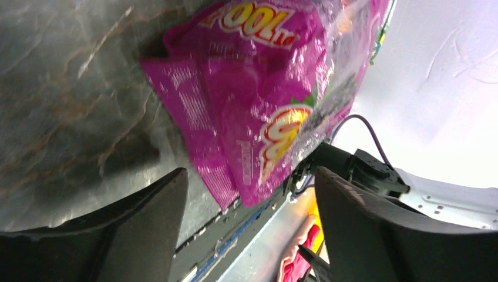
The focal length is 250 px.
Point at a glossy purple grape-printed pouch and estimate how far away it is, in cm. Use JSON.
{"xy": [258, 77], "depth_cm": 10.5}
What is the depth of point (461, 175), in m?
0.606
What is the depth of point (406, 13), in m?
0.551
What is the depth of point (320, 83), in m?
0.122
